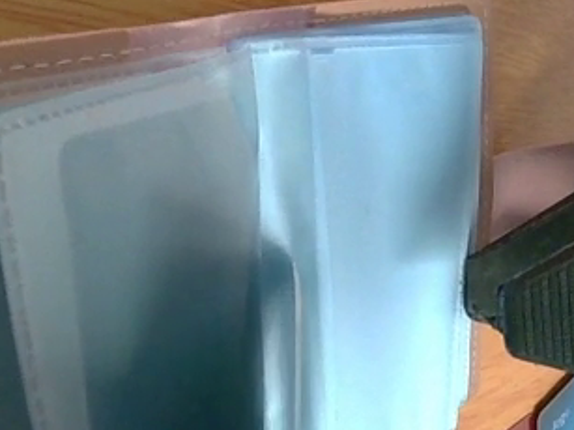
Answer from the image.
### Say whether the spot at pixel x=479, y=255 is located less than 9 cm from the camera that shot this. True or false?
False.

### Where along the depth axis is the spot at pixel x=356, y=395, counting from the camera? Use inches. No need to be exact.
6 in.

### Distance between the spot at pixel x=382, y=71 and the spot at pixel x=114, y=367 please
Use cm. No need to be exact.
7 cm.

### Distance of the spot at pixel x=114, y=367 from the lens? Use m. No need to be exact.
0.10 m.

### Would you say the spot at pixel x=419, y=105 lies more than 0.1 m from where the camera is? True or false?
True.

